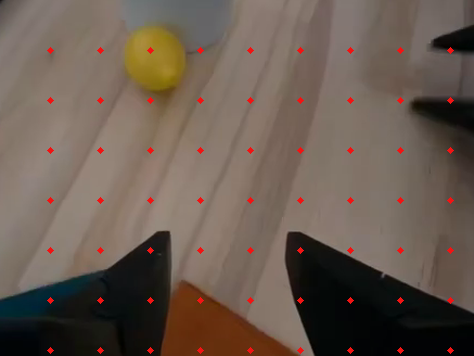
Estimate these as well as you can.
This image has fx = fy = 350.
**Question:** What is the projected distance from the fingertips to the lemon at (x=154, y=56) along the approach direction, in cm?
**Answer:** 16.8 cm

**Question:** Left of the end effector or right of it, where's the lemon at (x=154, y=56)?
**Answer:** left

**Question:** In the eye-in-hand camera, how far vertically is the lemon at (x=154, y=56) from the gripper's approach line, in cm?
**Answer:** 5.9 cm up

